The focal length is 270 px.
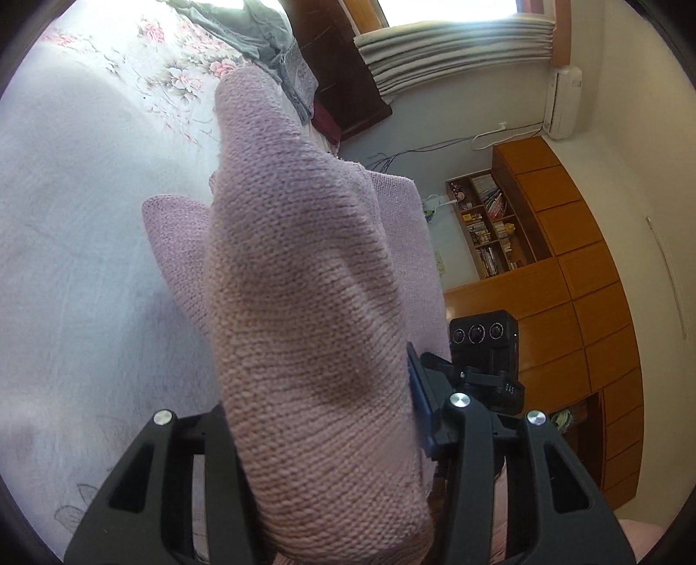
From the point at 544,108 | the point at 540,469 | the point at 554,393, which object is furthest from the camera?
the point at 544,108

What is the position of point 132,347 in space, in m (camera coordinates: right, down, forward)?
(-0.169, 0.049, 0.153)

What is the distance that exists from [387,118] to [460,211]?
124.3 cm

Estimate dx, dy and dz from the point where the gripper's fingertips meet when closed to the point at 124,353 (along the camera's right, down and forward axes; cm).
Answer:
(-17.0, 1.8, 1.3)

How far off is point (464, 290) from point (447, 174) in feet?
4.44

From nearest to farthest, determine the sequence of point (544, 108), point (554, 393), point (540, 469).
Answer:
1. point (540, 469)
2. point (554, 393)
3. point (544, 108)

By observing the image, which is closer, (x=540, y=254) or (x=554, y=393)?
(x=554, y=393)

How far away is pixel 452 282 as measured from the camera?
2.52 meters

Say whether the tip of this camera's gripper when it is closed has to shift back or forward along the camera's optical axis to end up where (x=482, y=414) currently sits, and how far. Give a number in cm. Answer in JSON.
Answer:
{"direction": "back", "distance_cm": 6.0}

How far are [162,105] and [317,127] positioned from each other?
1.18 m

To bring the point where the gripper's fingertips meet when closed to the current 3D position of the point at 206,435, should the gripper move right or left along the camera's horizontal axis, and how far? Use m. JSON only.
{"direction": "left", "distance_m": 0.043}

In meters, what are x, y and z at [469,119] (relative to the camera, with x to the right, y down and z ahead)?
(1.033, -1.431, 1.813)

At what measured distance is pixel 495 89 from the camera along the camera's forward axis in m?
1.49

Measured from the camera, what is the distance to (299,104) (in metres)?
1.06

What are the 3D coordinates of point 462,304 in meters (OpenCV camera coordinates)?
(0.835, 0.142, 1.856)

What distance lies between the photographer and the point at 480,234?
237.3 centimetres

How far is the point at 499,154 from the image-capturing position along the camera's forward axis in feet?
6.72

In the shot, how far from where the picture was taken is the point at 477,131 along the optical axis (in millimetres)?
1943

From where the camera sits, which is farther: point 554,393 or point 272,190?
point 554,393

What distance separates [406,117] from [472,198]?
120.6 centimetres

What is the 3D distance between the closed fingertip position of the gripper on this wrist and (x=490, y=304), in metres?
1.93

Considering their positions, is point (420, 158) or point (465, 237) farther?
point (465, 237)

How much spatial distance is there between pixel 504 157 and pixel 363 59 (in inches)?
63.24

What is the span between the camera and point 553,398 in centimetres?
136.5

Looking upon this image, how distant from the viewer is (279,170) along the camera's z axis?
0.06m

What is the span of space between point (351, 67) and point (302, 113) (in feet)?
1.88

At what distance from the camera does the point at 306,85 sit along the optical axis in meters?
1.17
